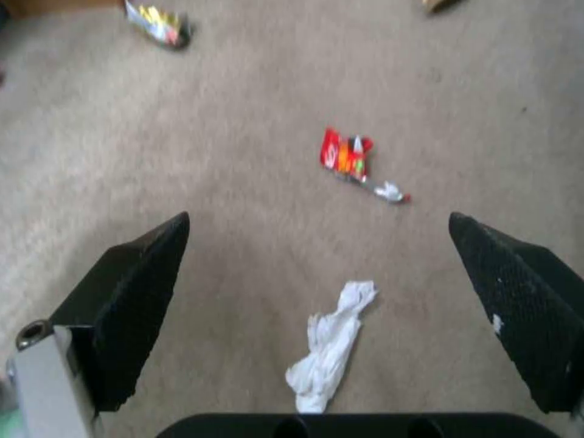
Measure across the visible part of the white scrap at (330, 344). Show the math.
Actual span ≈ 4.1 cm
Opposite edges: (306, 334), (350, 352)
Apparent span = √((350 − 306)² + (352 − 334)²) = 48 px
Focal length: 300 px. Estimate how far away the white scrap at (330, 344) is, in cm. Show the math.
Depth = focal length × actual span / apparent span = 300 × 4.1 / 48 = 25.6 cm
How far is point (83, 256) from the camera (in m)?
0.382
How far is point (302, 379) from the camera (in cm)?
25.3
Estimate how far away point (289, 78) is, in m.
0.429
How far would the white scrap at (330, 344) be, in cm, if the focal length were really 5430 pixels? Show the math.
Depth = focal length × actual span / apparent span = 5430 × 4.1 / 48 = 463.8 cm
